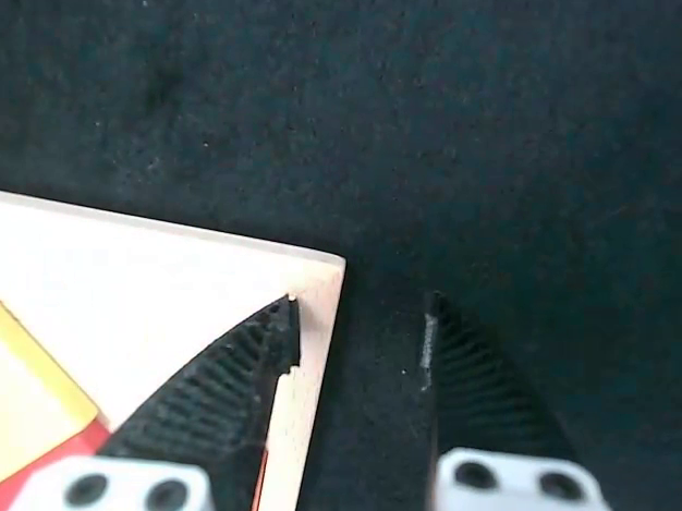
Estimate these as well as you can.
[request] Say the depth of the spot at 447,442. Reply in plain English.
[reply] Somewhere near 8.4 centimeters.
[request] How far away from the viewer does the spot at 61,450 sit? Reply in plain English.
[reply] The camera is 13.2 centimeters from the spot at 61,450.
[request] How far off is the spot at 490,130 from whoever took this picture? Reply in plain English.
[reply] Looks like 11.5 centimeters.
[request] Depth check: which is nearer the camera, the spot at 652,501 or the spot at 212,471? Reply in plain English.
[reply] The spot at 212,471, by the look of it.
